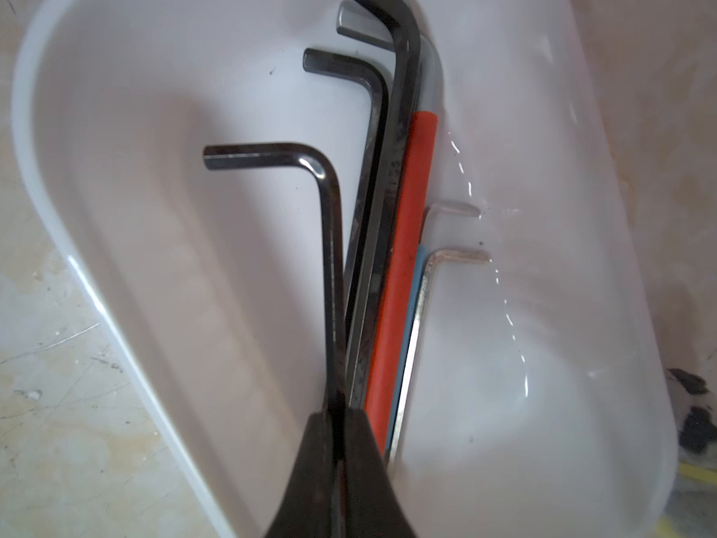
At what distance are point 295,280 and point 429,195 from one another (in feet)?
0.270

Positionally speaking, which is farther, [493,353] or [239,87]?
[493,353]

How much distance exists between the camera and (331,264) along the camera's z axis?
0.280ft

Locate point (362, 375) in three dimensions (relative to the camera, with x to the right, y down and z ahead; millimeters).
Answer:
(1, 51, 156)

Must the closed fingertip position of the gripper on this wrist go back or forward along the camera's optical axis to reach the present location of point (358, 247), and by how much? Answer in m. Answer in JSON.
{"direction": "forward", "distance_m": 0.057}

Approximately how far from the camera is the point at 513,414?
0.185 m

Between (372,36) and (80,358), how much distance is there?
0.711 feet

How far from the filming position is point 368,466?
7.2 cm

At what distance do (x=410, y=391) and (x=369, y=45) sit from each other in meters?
0.170

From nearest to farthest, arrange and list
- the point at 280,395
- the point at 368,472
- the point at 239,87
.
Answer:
the point at 368,472 → the point at 239,87 → the point at 280,395

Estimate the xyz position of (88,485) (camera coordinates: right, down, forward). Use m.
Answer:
(-0.158, 0.118, 0.162)

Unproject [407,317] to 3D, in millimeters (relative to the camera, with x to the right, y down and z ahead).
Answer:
(26, 25, 168)

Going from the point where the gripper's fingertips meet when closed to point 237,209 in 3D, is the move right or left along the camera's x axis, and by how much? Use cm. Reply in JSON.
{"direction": "left", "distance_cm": 5.4}

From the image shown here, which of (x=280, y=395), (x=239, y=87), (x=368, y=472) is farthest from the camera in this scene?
(x=280, y=395)

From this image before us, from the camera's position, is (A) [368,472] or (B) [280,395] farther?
(B) [280,395]

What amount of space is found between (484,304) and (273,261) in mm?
117

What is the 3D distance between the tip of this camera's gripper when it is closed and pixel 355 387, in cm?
6.1

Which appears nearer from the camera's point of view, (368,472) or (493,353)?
(368,472)

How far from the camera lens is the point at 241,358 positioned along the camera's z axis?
16.2 centimetres

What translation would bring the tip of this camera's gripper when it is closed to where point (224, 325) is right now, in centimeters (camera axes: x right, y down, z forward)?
(-6.5, -2.1, 6.3)

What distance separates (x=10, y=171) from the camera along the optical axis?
5.27 inches

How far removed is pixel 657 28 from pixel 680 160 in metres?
0.065

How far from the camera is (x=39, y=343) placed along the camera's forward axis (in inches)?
5.80

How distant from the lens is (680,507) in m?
0.144

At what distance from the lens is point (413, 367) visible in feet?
0.571

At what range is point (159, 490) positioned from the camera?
168 millimetres

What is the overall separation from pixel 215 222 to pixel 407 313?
0.111 m
